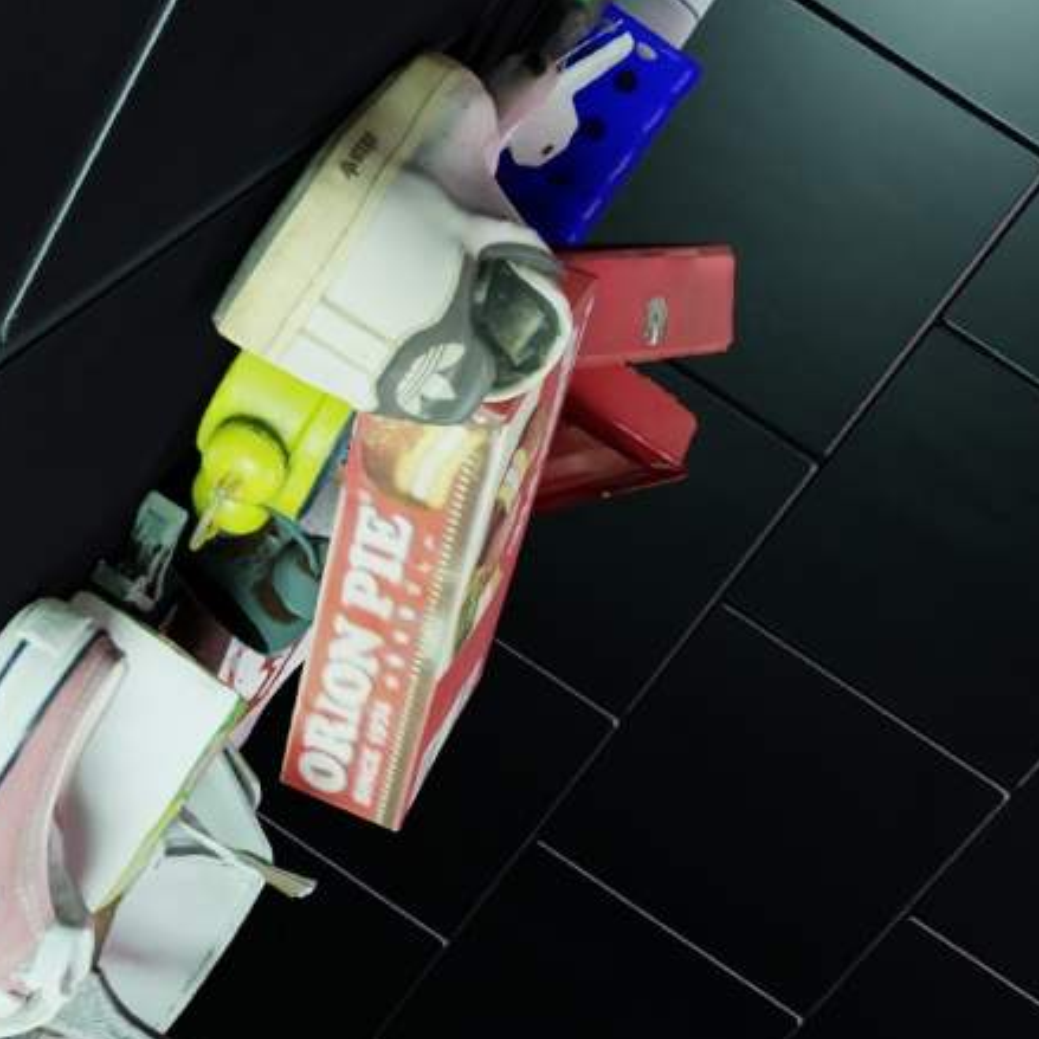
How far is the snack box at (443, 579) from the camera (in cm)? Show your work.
Edges: (518, 393), (393, 830)
Real size across the line of sight ≈ 18.8 cm
Size in pixels = √((518 - 393)² + (830 - 393)²) = 455 px
Focal length ≈ 2170 px
Depth = focal length · real size / size in pixels = 2170 · 18.8 / 455 = 89.7 cm
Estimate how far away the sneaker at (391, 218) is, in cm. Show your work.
Edges: (481, 80), (274, 368)
Real size across the line of sight ≈ 12.3 cm
Size in pixels = √((481 - 274)² + (368 - 80)²) = 355 px
Depth = focal length · real size / size in pixels = 2170 · 12.3 / 355 = 75.2 cm
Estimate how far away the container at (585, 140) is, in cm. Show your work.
Edges: (660, 35), (525, 221)
Real size across the line of sight ≈ 12.2 cm
Size in pixels = √((660 - 525)² + (221 - 35)²) = 230 px
Depth = focal length · real size / size in pixels = 2170 · 12.2 / 230 = 115.1 cm
